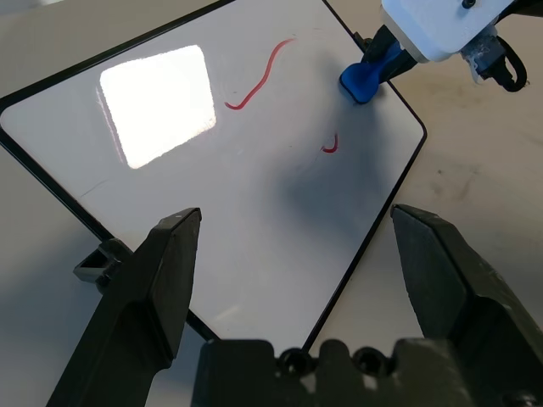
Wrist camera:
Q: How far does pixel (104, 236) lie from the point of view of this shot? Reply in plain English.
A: 76 millimeters, roughly.
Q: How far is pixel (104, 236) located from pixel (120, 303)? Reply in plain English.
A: Roughly 29 millimeters in a straight line.
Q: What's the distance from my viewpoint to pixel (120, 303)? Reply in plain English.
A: It's 52 millimeters away.
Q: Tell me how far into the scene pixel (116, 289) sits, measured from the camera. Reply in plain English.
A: Close to 54 millimeters.
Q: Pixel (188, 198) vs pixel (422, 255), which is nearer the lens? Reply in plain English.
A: Should be pixel (422, 255).
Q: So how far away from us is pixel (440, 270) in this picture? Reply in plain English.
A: Its depth is about 62 millimeters.
